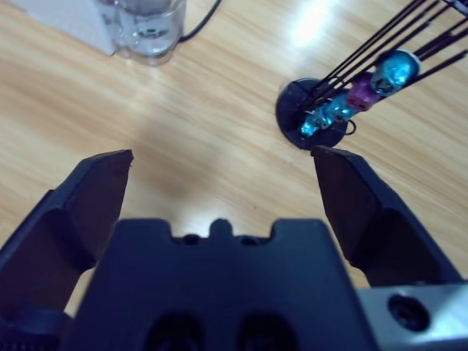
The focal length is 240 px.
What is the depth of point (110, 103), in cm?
31.6
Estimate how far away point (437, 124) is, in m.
0.40
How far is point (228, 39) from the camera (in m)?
0.36
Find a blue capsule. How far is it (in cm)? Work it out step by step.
Location: (394, 72)
Edges: (384, 61), (405, 84)
Apparent size = sqrt((405 - 384)^2 + (84 - 61)^2) = 31 px
True size: about 2.5 cm
Distance from the camera = focal length * true size / apparent size = 240 * 2.5 / 31 = 19.4 cm
